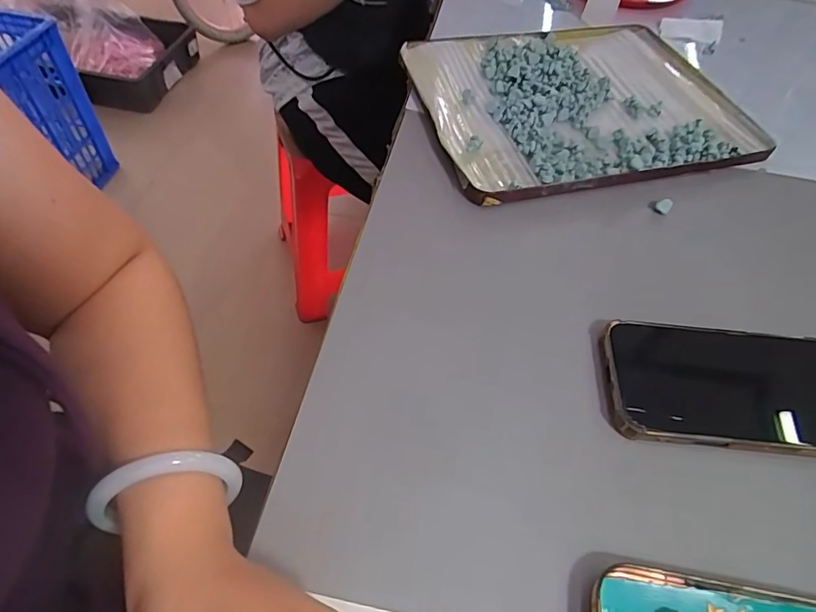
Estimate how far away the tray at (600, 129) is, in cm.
48.5
